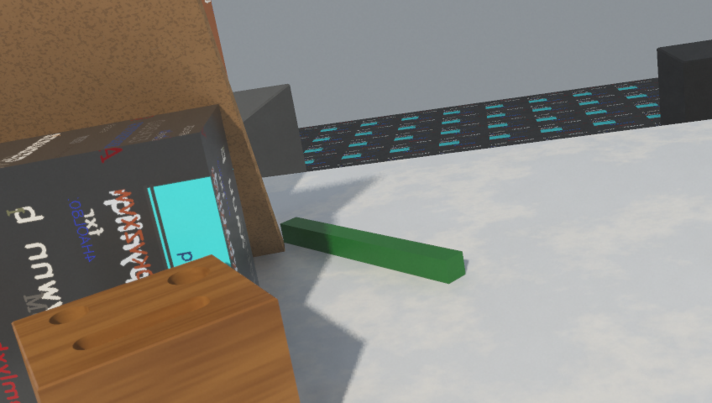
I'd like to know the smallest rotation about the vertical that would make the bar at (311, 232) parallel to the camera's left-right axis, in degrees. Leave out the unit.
48
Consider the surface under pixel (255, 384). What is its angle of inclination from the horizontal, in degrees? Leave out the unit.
90
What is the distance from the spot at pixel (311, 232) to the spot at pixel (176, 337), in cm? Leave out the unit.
20
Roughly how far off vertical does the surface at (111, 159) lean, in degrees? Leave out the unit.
0
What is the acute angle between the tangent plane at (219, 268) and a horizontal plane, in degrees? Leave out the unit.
0
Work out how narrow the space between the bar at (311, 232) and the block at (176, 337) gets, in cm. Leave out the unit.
10
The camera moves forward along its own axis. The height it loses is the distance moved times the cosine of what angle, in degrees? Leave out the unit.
73
